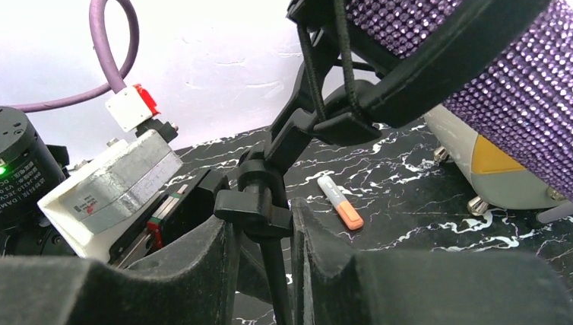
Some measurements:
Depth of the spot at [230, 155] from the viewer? It's about 65.9 centimetres away.
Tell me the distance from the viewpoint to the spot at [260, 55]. About 66.7 centimetres from the camera.
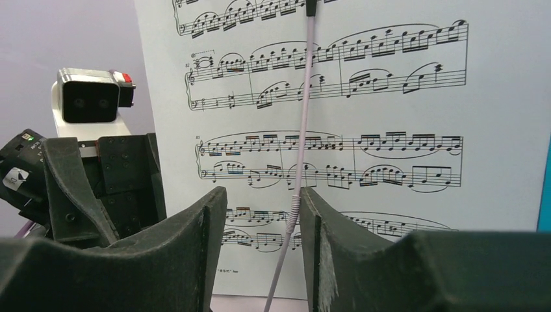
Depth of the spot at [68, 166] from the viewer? It's about 19.7 centimetres away.
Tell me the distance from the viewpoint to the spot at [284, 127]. About 15.8 centimetres from the camera.
